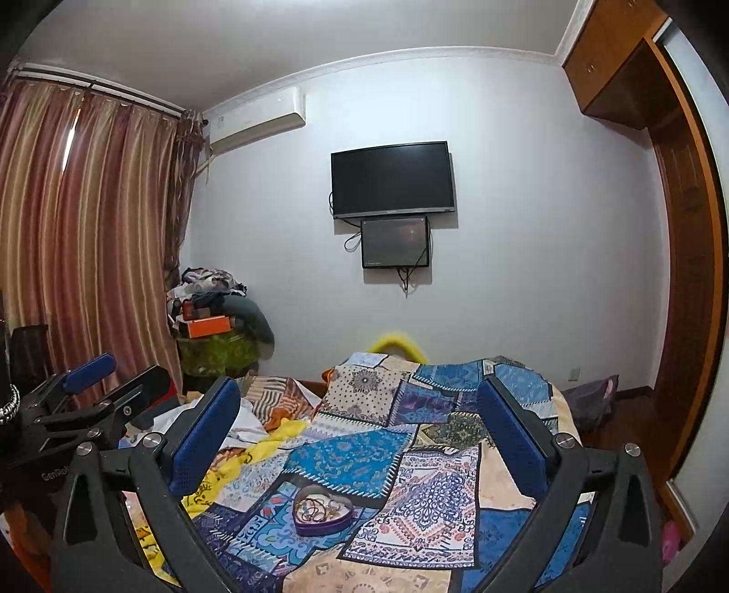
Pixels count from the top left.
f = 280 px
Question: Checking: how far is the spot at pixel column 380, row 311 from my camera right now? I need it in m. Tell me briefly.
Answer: About 1.75 m from the camera.

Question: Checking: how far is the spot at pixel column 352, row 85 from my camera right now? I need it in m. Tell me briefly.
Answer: About 1.58 m from the camera.

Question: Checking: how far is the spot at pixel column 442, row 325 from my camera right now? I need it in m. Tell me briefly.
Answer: About 1.65 m from the camera.

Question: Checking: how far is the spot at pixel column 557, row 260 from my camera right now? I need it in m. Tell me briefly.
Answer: About 1.38 m from the camera.

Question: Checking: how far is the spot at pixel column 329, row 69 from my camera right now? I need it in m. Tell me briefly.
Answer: About 1.59 m from the camera.

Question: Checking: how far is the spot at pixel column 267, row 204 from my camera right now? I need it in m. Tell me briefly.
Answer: About 1.88 m from the camera.

